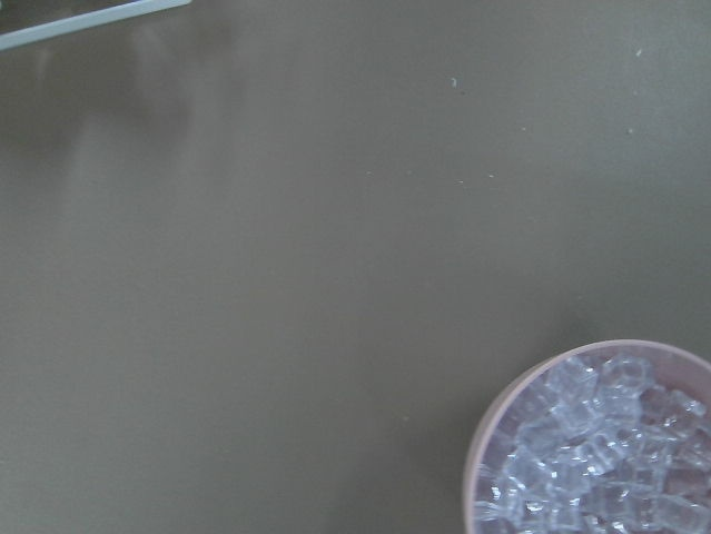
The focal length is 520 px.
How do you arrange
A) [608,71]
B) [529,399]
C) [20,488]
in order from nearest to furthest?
1. [529,399]
2. [20,488]
3. [608,71]

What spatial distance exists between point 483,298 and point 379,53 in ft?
0.715

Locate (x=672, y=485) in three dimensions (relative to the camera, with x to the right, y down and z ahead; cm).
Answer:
(21.3, 14.7, 34.5)

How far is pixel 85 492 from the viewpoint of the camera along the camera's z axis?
14.64 inches

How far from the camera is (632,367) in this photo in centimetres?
33.4

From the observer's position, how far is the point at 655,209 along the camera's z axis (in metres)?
0.429

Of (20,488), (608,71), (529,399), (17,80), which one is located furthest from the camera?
(608,71)

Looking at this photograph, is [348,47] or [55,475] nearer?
[55,475]

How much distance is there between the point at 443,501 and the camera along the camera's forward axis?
38.8cm

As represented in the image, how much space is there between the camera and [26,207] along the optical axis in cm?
39.5

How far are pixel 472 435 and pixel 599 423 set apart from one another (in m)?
0.097

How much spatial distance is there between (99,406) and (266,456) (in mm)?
128

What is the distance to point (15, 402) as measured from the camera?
0.376m

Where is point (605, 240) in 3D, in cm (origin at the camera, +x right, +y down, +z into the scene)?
(20.4, -2.1, 42.2)

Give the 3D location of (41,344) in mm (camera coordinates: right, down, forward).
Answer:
(-233, 57, 383)

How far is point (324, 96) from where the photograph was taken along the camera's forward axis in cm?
42.2

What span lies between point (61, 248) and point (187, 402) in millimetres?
151

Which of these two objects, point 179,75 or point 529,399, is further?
point 179,75

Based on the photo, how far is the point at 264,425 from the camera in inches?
15.21

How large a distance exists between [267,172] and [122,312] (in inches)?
6.01

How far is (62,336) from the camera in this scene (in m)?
0.385

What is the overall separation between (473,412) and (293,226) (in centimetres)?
20.1

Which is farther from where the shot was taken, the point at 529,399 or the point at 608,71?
the point at 608,71
